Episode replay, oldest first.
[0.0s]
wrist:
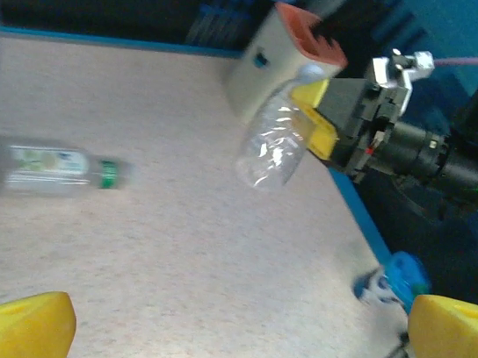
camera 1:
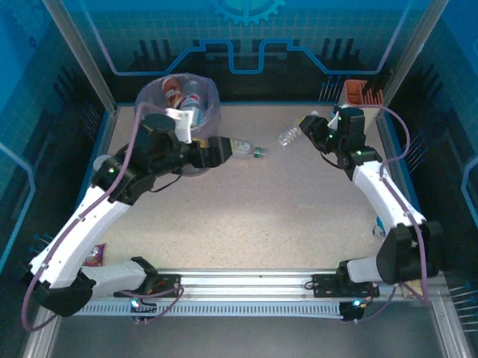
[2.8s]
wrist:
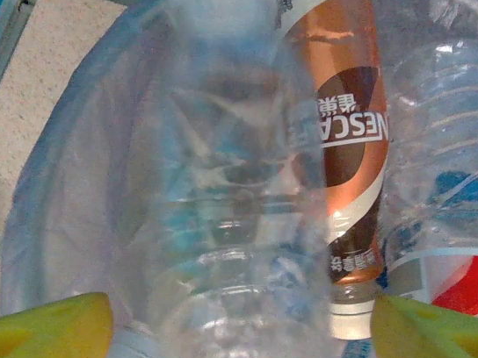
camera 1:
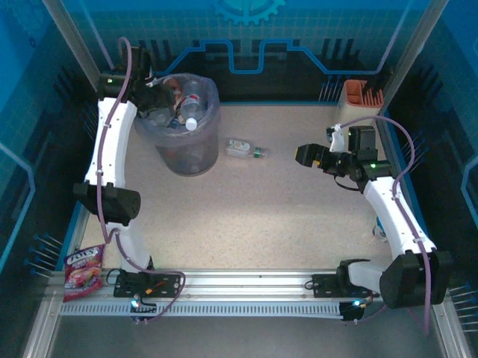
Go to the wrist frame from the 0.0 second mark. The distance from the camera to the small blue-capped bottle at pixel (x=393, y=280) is 57.0 centimetres.
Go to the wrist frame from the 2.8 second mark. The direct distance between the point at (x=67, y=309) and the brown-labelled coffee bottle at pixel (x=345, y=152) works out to 11.7 centimetres.
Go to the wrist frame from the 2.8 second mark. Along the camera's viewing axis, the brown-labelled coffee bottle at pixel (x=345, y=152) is 14.6 centimetres out.
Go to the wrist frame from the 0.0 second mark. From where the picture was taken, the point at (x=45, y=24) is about 57.1 centimetres away.
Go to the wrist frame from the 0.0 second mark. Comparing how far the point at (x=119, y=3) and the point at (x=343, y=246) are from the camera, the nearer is the point at (x=119, y=3).
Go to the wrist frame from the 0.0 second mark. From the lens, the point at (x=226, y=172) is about 62.5 centimetres away.
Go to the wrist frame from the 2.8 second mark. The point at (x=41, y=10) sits 42.8 centimetres from the camera.
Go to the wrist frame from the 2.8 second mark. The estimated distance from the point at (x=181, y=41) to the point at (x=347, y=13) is 7.3 centimetres.
